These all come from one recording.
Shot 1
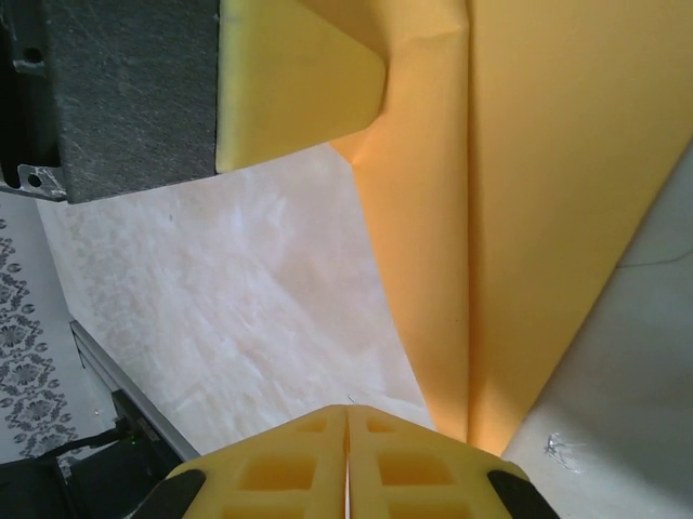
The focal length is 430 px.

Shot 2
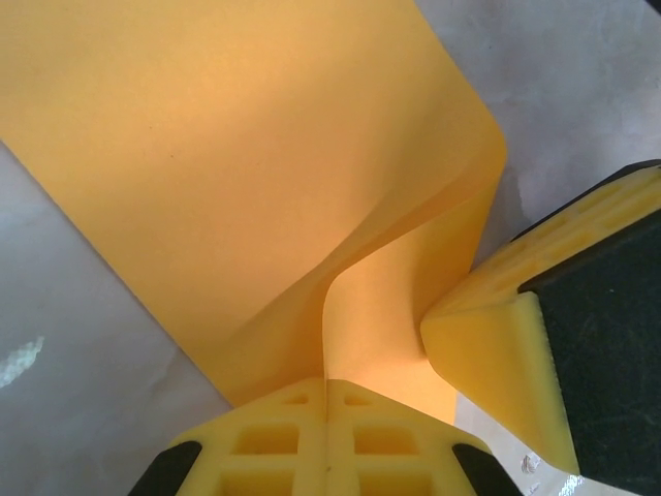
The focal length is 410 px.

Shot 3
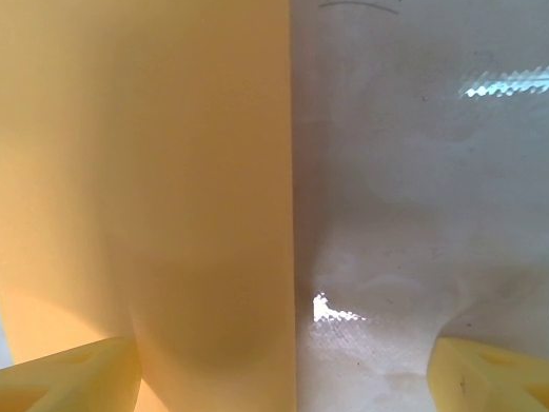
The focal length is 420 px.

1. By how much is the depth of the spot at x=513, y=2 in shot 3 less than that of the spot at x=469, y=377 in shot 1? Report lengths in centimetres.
3.9cm
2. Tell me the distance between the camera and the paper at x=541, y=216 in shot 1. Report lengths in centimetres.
8.1cm
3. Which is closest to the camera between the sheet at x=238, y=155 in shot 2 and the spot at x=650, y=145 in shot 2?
The sheet at x=238, y=155 in shot 2
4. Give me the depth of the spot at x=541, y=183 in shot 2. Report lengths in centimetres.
13.1cm
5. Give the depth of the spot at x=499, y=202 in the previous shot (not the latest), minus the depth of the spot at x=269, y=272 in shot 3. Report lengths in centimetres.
3.7cm
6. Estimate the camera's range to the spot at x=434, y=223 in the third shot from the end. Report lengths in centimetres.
9.8cm
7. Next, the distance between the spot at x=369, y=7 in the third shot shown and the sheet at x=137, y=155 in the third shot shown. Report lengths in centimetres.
5.1cm
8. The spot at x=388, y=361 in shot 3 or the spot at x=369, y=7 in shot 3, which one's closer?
The spot at x=369, y=7 in shot 3
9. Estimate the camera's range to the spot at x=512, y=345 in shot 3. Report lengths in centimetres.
8.4cm
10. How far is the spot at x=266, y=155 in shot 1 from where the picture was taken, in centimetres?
7.7cm
